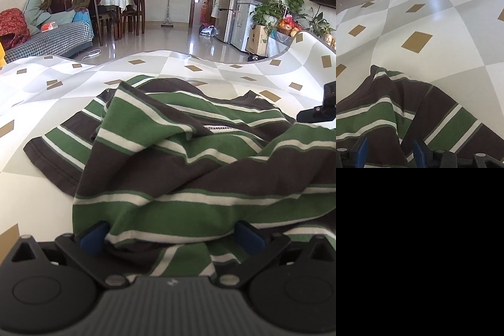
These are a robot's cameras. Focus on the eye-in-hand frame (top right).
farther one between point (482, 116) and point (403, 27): point (403, 27)
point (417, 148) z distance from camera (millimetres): 112
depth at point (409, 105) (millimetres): 223
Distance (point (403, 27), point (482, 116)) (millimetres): 257
